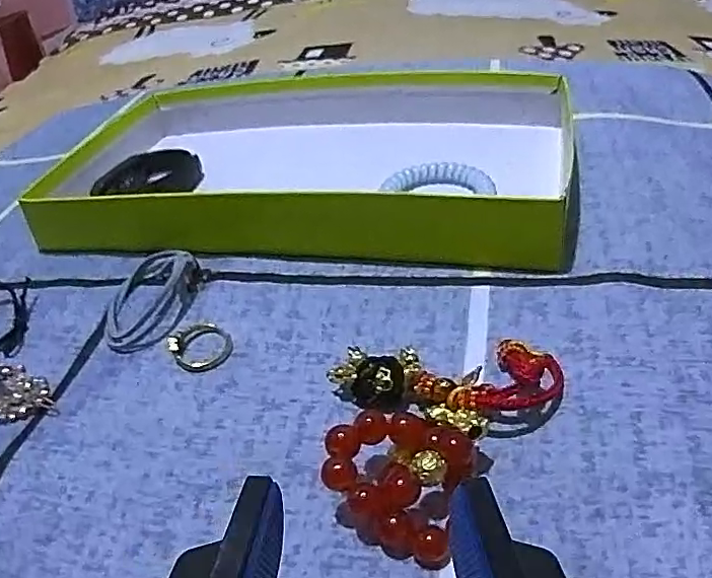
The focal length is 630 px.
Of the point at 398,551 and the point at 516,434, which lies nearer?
the point at 398,551

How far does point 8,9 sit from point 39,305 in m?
1.598

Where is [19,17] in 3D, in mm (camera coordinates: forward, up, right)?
(1287, 690, -828)

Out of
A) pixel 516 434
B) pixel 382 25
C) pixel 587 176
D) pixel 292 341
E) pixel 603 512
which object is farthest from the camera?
pixel 382 25

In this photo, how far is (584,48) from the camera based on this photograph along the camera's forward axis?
713 millimetres

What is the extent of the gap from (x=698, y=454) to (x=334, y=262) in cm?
16.3

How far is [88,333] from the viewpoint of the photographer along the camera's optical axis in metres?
0.252

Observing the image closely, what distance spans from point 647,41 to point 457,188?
0.615 meters

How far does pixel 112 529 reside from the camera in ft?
0.552

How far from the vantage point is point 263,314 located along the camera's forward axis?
9.54 inches

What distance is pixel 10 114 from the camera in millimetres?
846

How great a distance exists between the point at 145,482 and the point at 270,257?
12.2 cm

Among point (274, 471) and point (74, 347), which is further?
point (74, 347)

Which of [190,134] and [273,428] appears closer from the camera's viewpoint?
[273,428]

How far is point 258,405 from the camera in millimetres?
205

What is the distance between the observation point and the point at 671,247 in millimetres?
242

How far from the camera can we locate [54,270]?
0.301 m

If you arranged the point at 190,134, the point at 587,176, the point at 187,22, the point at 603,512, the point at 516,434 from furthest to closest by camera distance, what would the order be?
the point at 187,22 > the point at 190,134 > the point at 587,176 > the point at 516,434 > the point at 603,512

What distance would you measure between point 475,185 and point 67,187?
23.4cm

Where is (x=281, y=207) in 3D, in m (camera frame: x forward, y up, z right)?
(0.257, 0.034, -0.031)

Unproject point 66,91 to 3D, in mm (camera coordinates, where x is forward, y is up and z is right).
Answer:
(884, 320, -457)

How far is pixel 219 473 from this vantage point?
0.602ft

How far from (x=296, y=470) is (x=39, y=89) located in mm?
1015
